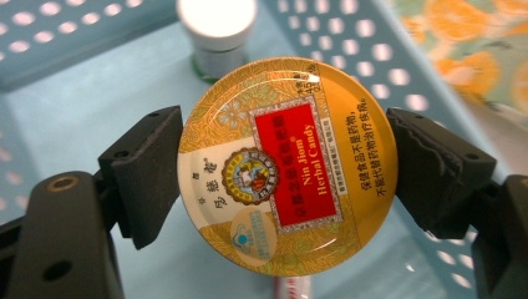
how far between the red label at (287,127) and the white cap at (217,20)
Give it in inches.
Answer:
Around 3.7 inches.
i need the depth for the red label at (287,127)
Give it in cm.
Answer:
The camera is 7.8 centimeters from the red label at (287,127).
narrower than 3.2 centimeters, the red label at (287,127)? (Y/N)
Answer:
Y
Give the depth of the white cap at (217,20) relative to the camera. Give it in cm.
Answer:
I'd estimate 14.1 centimeters.
